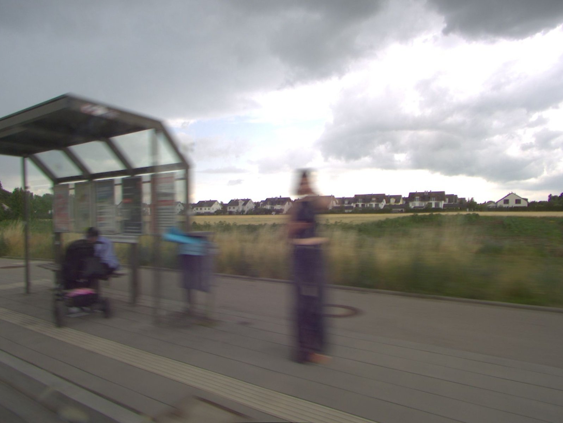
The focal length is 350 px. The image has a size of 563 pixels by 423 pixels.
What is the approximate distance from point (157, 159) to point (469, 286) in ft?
17.5

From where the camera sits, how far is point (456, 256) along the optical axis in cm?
665

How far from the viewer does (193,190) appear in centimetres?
490

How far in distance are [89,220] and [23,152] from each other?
1.80 m

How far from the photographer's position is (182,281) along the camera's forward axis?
775 cm

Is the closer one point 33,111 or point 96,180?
point 33,111

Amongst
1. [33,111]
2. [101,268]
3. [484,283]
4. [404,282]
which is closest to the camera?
[33,111]

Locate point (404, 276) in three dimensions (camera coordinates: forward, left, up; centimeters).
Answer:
(637, -224, -114)

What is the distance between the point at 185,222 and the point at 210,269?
0.88 metres

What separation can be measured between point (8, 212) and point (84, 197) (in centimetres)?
7717

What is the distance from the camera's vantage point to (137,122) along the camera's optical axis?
4.09 meters

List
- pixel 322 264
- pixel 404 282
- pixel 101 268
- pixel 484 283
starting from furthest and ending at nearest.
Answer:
pixel 404 282, pixel 484 283, pixel 101 268, pixel 322 264

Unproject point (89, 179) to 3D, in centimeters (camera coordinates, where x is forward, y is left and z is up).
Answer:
(603, 340, 54)

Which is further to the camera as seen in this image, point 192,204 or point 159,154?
point 192,204

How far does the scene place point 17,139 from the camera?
508cm

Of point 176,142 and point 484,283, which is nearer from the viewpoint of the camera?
point 176,142

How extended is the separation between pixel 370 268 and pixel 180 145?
410cm

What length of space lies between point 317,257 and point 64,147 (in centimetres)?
485

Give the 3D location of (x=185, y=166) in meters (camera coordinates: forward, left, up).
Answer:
(4.78, 1.33, 0.60)

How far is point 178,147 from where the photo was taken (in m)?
4.66

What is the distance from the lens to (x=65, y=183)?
21.0 ft

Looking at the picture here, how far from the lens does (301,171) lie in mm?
3293

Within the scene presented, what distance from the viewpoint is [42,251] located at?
13942 mm
